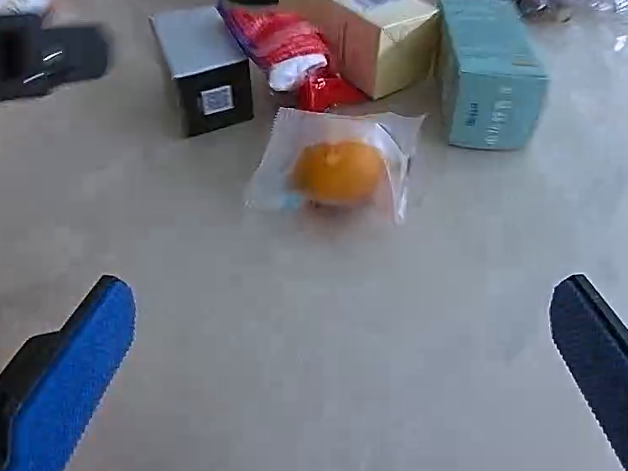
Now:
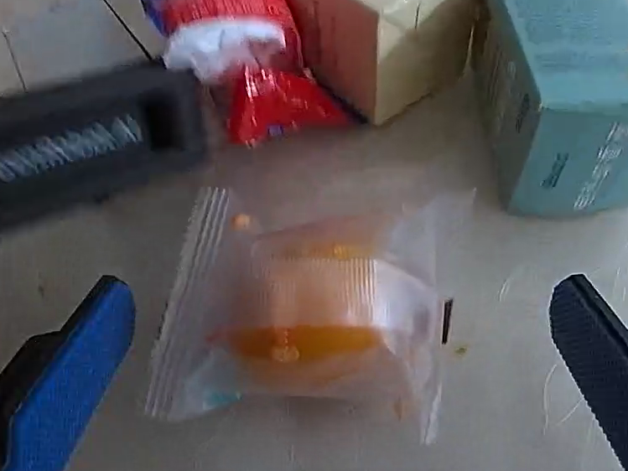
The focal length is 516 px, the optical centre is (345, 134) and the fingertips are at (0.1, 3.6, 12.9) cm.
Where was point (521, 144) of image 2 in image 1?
[454, 99]
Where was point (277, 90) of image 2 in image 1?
[323, 89]
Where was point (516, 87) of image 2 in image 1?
[452, 71]
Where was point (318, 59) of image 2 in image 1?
[343, 64]
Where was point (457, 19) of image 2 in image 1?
[425, 40]
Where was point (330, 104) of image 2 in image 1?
[348, 89]
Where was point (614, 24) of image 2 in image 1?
[510, 40]
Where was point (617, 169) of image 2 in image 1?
[509, 118]
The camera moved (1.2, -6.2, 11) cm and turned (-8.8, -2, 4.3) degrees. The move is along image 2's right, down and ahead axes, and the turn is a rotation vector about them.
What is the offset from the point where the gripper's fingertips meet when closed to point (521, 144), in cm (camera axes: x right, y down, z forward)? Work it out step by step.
In image 1: (454, 99)
Lens distortion: small
Without the rotation = (454, 99) rotated by (8.8, 2, -4.3) degrees = (470, 8)
Disparity in y = 8 - 144 = -136 px
Pixels from centre = 8 - 134 = -126 px
Depth = (focal length × move down - pixels from centre × move ahead) / disparity = (516 × (-6.2) - (-126) × 11) / (-136) = (-3199.2 - (-1386)) / (-136) = -1813.2 / (-136) = 13.3 cm
Right of the camera ≈ 4.7 cm
Down from the camera ≈ 0.3 cm
From the fingertips = (right, down, depth) - fingertips = (4.7, 0.3, 13.3) - (0.1, 3.6, 12.9) = (4.6, -3.3, 0.4) cm
Between the fingers? no
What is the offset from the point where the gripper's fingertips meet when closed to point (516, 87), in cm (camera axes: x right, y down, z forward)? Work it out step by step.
In image 1: (452, 71)
Lens distortion: small
Without the rotation = (452, 71) rotated by (8.8, 2, -4.3) degrees = (466, -21)
Disparity in y = -21 - 87 = -108 px
Pixels from centre = -21 - 134 = -155 px
Depth = (focal length × move down - pixels from centre × move ahead) / disparity = (516 × (-6.2) - (-155) × 11) / (-108) = (-3199.2 - (-1705)) / (-108) = -1494.2 / (-108) = 13.8 cm
Right of the camera ≈ 4.8 cm
Down from the camera ≈ -1.3 cm
From the fingertips = (right, down, depth) - fingertips = (4.8, -1.3, 13.8) - (0.1, 3.6, 12.9) = (4.7, -4.9, 0.9) cm
Between the fingers? no
